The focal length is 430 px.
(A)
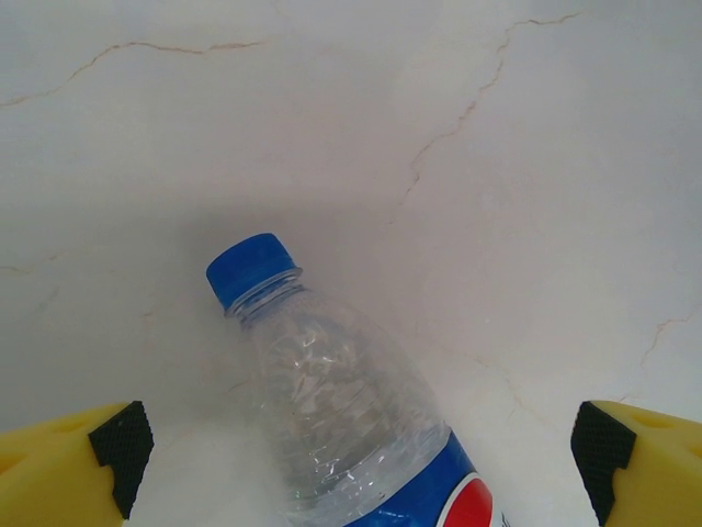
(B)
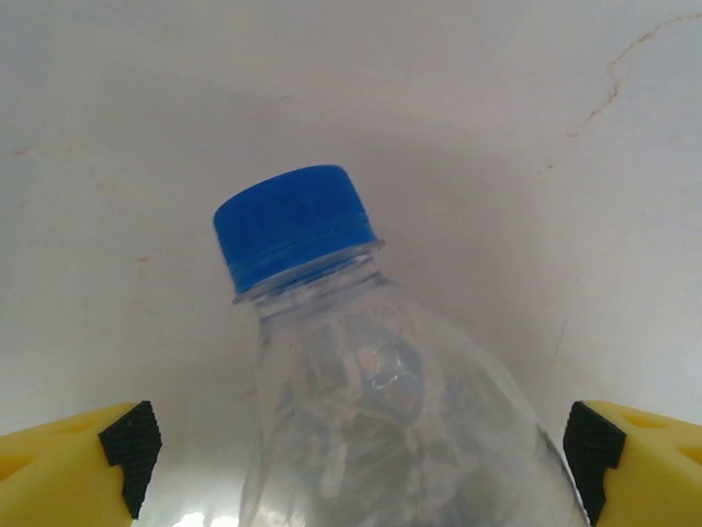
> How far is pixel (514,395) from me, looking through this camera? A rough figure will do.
0.12 meters.
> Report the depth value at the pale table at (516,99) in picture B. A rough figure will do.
0.13 meters.
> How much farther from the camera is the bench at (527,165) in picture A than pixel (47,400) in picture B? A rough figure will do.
0.14 meters.
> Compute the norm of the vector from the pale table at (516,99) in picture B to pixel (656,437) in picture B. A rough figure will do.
0.09 meters.
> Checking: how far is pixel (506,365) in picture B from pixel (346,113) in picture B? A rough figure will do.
0.08 meters.
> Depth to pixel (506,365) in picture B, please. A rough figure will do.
0.12 meters.
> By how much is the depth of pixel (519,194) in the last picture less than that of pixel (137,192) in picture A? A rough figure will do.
0.06 meters.
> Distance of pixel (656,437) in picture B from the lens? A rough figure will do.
0.07 meters.
